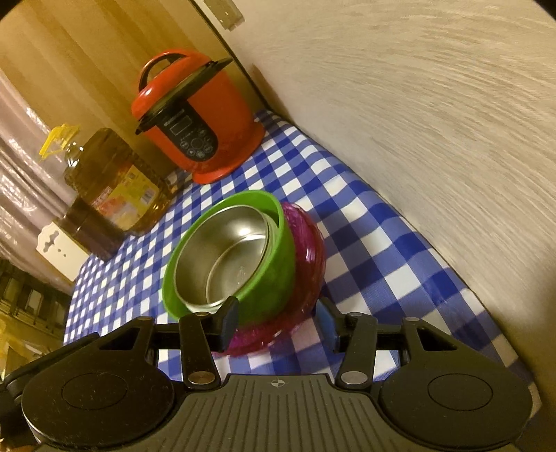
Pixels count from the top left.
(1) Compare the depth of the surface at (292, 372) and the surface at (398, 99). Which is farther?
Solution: the surface at (292, 372)
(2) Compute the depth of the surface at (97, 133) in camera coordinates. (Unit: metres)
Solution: 0.448m
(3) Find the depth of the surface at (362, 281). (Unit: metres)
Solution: 0.252m
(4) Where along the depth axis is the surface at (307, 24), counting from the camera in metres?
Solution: 0.162m
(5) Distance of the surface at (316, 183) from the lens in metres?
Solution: 0.372m
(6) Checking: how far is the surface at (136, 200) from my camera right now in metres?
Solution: 0.530m
